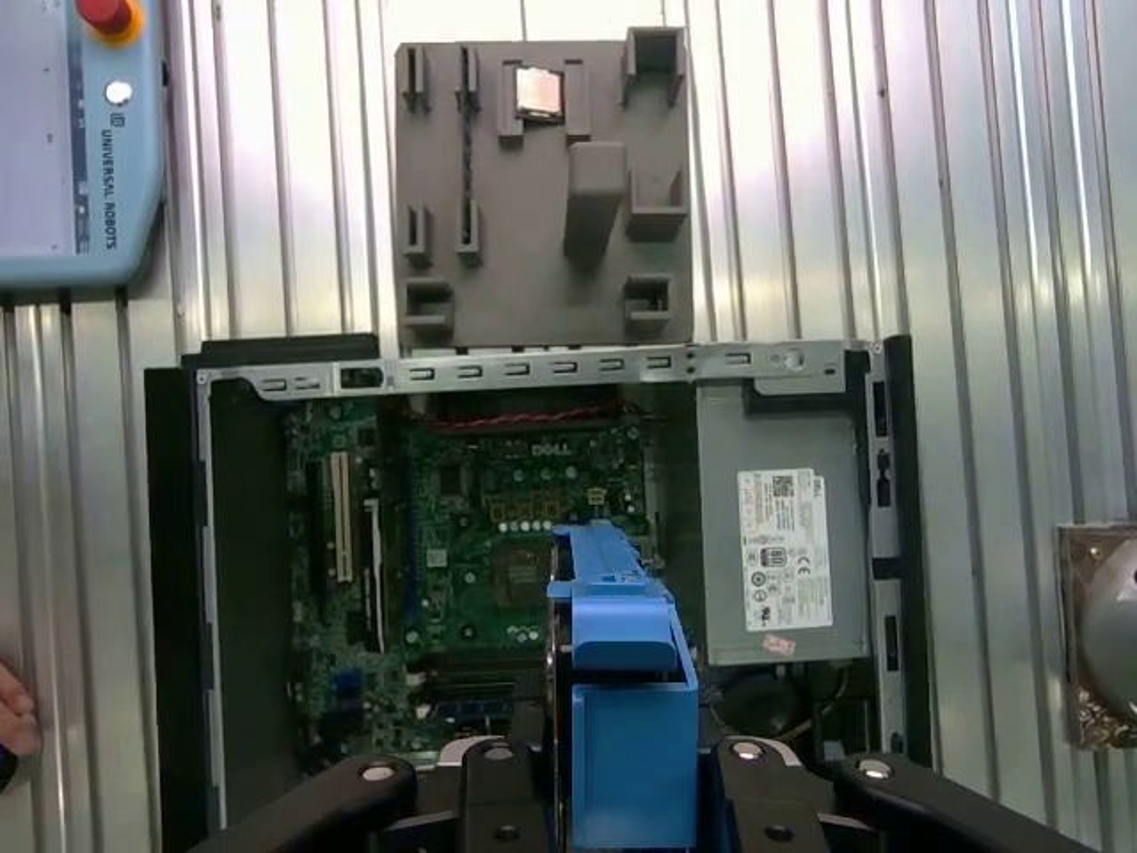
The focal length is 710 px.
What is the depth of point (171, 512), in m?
0.32
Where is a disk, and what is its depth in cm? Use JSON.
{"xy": [628, 685], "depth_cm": 12.0}
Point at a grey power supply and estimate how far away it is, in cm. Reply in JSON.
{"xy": [782, 542], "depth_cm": 34.3}
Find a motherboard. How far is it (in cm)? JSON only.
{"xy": [480, 535], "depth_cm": 47.9}
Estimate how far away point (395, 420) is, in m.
0.47
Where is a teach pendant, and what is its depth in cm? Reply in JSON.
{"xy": [79, 141], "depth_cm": 46.7}
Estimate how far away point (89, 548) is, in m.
0.49
